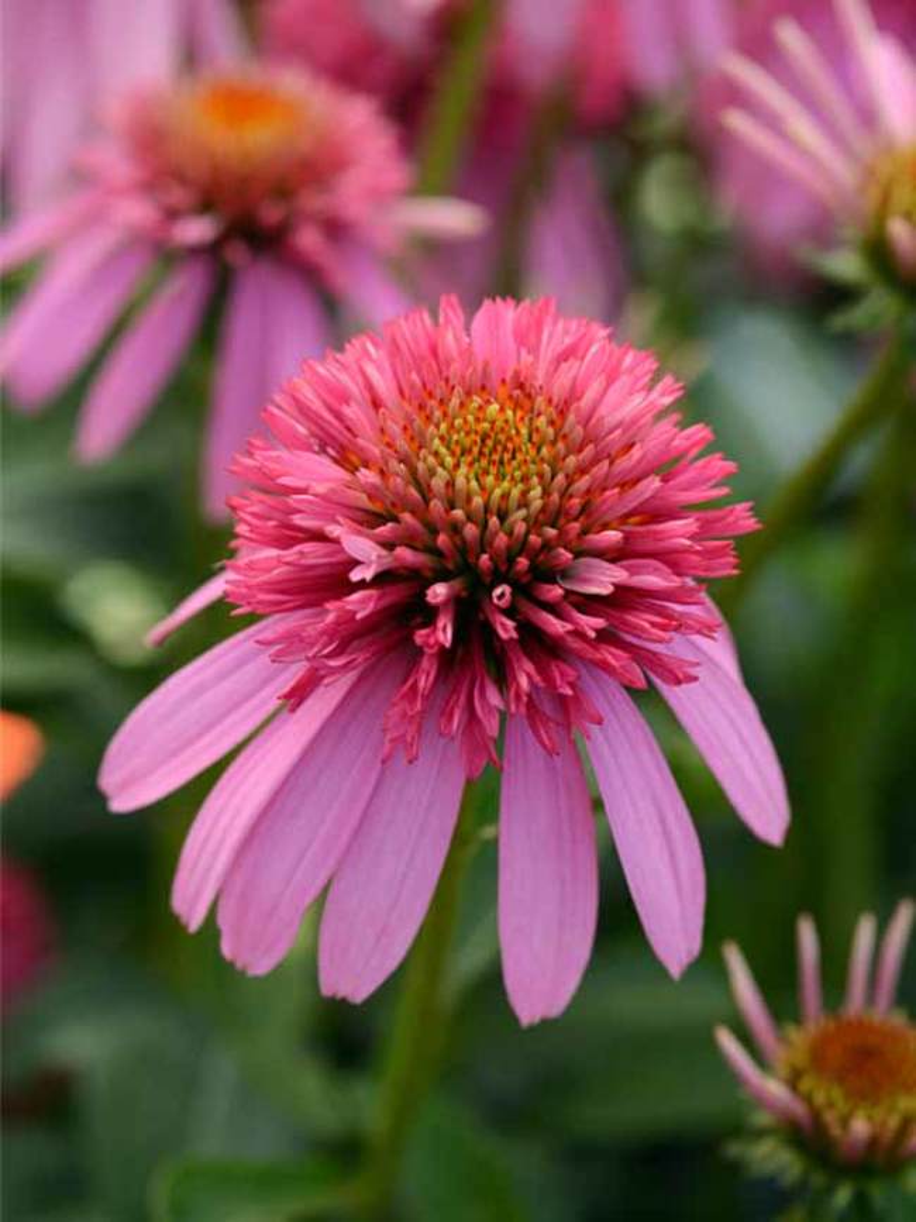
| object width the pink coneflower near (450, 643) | 7.5 cm |
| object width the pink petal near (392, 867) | 1.0 cm |
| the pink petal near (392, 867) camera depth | 29.5 cm |
